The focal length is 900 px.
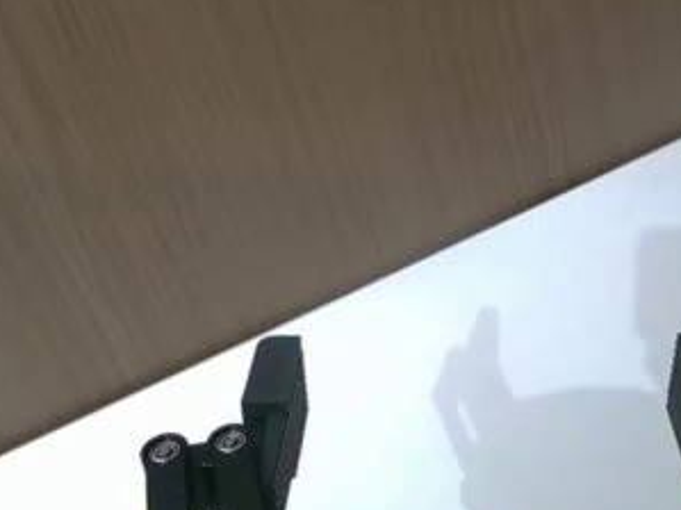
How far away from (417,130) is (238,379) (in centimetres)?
13.3

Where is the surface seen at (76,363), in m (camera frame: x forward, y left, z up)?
(0.395, 0.109, -0.044)

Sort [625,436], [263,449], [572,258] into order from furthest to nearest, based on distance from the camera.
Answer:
1. [572,258]
2. [625,436]
3. [263,449]

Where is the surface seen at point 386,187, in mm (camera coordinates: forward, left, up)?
(410, -21, 31)

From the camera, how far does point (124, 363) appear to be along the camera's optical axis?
40.3cm

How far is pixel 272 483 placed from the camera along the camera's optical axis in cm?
15.9

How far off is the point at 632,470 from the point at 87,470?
21.0cm

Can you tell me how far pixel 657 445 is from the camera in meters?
0.300

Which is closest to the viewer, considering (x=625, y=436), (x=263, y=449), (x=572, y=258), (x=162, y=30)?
(x=263, y=449)

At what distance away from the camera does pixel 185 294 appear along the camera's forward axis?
1.309ft

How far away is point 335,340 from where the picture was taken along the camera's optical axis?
15.53 inches

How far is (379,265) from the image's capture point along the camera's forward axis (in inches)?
16.86

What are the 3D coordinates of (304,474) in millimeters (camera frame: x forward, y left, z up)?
(335, 12, -79)

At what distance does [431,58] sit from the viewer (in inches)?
15.27

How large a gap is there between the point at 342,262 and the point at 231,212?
0.061 meters

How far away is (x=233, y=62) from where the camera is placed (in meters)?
0.359

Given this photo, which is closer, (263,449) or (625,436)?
(263,449)

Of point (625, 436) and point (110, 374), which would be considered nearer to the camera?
point (625, 436)

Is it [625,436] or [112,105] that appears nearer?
[625,436]

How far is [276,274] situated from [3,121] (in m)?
0.131

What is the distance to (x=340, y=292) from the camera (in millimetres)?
427

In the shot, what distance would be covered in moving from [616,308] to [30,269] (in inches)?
9.19

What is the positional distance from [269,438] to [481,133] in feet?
0.911
